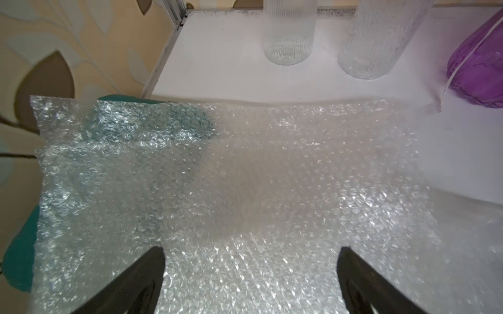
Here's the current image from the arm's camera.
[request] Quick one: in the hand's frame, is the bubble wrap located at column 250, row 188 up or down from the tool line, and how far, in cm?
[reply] 5.0 centimeters down.
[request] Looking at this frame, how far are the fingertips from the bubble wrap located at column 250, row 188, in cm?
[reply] 13.3 centimeters.
